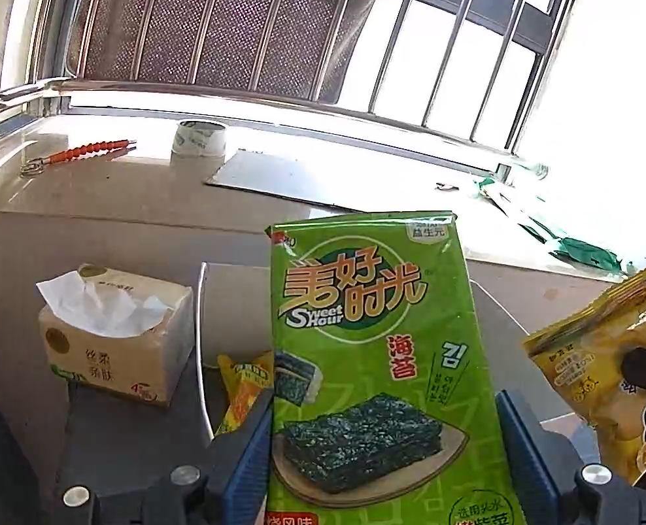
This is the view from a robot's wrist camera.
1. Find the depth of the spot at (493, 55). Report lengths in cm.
78.3 centimetres
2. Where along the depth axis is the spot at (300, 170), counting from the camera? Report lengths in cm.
64.8 centimetres
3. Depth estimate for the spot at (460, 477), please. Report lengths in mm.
90 millimetres
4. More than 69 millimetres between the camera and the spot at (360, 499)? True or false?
true
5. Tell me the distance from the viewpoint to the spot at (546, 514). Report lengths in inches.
2.4 inches
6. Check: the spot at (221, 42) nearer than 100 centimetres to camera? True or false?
true
